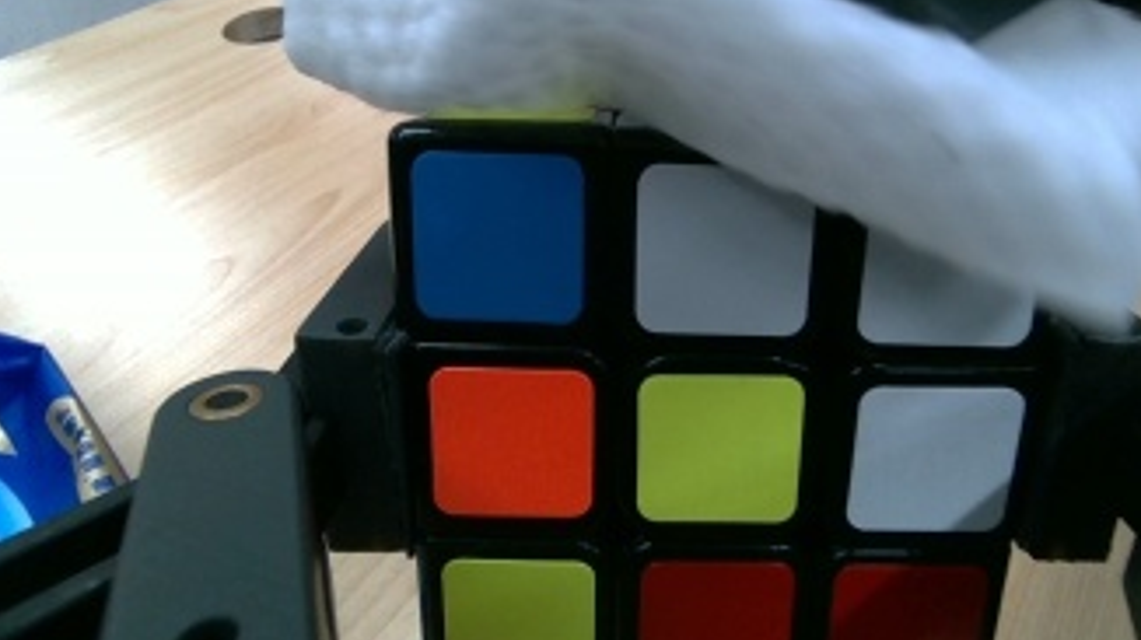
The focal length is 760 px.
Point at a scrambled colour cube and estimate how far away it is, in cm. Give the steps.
Location: (715, 403)
Edge pixels: (393, 391), (1037, 391)
Size in pixels = 1037 − 393 = 644 px
Physical size ≈ 6.3 cm
Distance from the camera = focal length × physical size / size in pixels = 760 × 6.3 / 644 = 7.4 cm
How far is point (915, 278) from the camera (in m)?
0.073
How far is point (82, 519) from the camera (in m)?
0.067
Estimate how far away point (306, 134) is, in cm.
34.4
